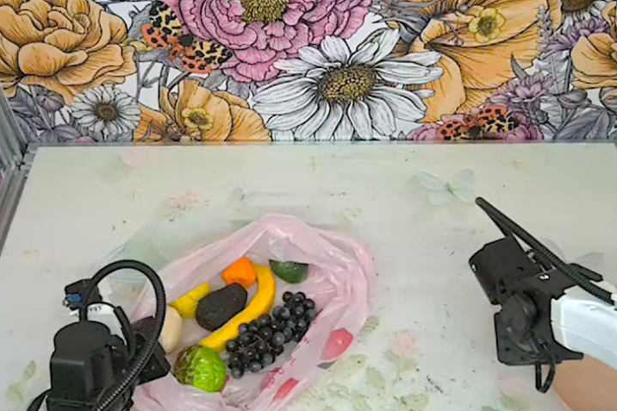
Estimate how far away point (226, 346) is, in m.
0.939
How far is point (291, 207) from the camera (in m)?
1.147
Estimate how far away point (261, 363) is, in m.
0.921
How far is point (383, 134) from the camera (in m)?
1.270
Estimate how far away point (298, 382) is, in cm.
87.5
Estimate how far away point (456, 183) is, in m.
1.185
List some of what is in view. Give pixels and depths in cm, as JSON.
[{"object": "dark green fake fruit", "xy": [294, 272], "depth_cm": 101.1}, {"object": "dark brown fake fruit", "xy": [218, 306], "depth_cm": 96.5}, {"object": "yellow fake lemon", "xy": [186, 305], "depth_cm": 96.4}, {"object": "dark fake grape bunch", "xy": [256, 345], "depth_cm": 93.0}, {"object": "yellow fake banana", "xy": [267, 283], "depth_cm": 101.2}]
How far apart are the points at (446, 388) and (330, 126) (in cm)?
54.7
